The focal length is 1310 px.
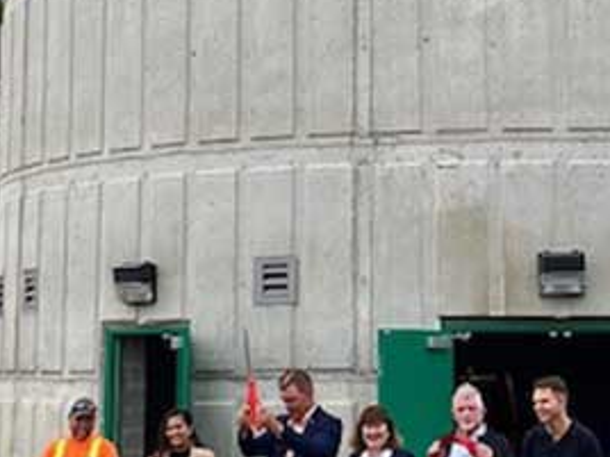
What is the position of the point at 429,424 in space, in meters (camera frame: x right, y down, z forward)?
(1.08, 1.70, 11.29)

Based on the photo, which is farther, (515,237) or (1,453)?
(1,453)

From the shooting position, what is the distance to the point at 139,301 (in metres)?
12.5

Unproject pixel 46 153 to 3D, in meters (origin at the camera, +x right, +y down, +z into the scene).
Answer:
(-2.70, -0.78, 13.99)

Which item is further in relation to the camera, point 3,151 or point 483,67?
point 3,151

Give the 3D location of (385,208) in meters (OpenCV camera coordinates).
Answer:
(0.73, -0.18, 11.85)

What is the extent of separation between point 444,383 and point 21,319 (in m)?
5.03

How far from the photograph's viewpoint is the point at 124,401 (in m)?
12.9

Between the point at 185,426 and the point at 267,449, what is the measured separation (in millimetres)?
632

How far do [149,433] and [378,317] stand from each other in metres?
3.04

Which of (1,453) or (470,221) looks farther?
(1,453)

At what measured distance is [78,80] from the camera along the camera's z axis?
13.6 m

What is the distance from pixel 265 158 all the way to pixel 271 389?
216 centimetres

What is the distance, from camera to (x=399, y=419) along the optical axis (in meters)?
11.3

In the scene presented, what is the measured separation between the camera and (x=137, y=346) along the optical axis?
13070 millimetres

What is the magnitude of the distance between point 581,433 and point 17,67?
30.6 feet

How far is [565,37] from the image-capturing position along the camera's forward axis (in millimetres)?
11816

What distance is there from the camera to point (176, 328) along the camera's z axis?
40.4 feet

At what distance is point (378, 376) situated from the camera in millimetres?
11531

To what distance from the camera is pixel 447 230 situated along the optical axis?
38.3 feet

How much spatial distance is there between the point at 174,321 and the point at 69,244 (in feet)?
5.52
